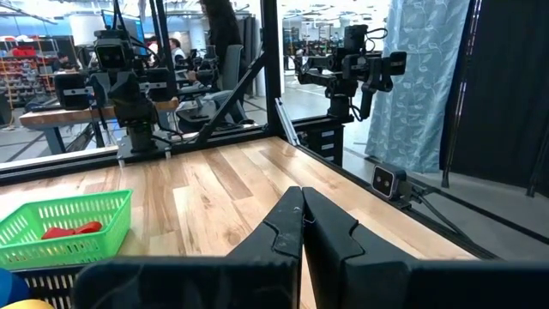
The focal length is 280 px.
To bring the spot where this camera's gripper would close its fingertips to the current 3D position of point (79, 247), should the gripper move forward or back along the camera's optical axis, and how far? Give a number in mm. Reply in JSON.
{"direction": "forward", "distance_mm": 228}

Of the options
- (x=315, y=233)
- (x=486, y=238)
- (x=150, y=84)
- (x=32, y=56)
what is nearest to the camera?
(x=315, y=233)

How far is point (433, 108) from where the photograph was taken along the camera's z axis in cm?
231.9

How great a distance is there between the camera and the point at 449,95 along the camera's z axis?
2.248 meters

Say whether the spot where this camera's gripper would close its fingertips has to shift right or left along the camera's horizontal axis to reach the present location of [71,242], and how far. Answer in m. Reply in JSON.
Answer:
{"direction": "left", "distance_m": 0.257}

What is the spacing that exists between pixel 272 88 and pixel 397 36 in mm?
1972

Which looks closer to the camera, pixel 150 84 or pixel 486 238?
pixel 150 84

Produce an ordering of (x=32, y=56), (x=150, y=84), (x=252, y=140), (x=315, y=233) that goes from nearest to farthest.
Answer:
(x=315, y=233) → (x=150, y=84) → (x=252, y=140) → (x=32, y=56)

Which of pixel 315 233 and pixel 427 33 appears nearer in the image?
pixel 315 233

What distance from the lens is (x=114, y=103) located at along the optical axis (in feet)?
2.124

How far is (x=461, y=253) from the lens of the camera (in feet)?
1.111

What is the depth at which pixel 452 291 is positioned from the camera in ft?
0.118

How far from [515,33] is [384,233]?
2244mm

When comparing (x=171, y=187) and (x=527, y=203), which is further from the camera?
(x=527, y=203)

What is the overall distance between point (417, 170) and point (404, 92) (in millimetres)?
716

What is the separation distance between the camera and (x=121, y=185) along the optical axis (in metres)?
0.586

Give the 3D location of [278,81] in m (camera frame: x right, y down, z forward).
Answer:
(0.006, -0.219, 0.813)

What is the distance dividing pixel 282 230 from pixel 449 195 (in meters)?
2.327

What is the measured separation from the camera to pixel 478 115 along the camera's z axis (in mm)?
2110

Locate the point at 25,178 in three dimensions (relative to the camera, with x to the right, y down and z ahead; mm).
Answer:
(-595, 52, 650)

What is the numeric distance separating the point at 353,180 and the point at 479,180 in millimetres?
2278

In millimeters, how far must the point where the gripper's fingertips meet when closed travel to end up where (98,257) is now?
356

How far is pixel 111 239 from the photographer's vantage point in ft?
1.158

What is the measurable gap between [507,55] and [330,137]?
181.8cm

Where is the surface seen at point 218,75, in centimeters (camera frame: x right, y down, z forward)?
(-42.2, -59.3, 201.4)

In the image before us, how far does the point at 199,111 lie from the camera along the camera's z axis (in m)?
2.120

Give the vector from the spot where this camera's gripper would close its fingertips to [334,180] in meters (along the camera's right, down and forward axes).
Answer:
(0.103, 0.028, 0.437)
